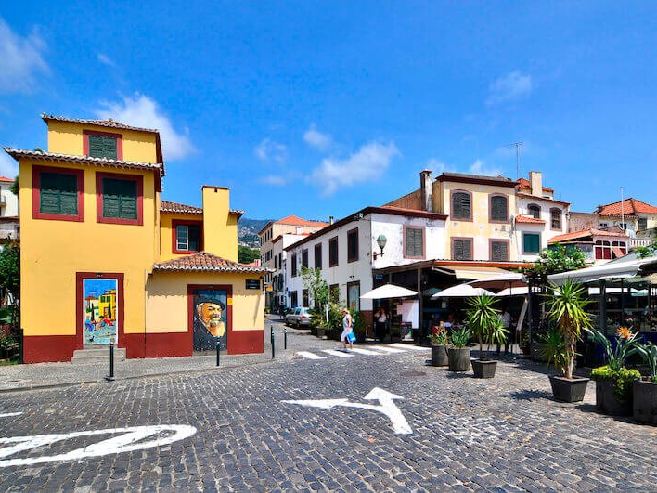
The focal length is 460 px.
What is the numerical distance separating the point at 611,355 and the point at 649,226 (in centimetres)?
4798

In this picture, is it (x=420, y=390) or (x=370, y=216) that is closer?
(x=420, y=390)

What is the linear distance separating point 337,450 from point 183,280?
1217 cm

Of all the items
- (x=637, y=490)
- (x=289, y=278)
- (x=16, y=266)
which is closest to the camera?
(x=637, y=490)

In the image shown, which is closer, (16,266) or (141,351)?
(141,351)

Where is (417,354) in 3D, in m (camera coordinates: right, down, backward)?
(3.15, 3.82, -16.34)

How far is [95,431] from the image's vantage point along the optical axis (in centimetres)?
689

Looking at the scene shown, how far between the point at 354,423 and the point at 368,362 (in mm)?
7093

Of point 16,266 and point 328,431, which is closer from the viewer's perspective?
point 328,431

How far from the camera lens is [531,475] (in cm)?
494

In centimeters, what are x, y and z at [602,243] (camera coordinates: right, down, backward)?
(1859, -19, -3112)

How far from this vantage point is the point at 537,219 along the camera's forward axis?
104 feet

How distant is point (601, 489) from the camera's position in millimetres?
4542

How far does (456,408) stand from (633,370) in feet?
9.26

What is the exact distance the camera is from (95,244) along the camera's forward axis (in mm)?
15995

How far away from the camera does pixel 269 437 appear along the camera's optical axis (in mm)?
6442

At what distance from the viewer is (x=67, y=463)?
18.2ft

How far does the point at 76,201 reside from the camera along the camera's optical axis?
15.9m

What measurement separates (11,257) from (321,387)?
1683 cm

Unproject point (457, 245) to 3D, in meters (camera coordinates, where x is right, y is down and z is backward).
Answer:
(8.06, -0.06, -28.84)

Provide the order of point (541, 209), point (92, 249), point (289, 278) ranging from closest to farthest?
point (92, 249), point (541, 209), point (289, 278)

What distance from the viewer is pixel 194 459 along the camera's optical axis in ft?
18.4

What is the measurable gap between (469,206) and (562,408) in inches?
910
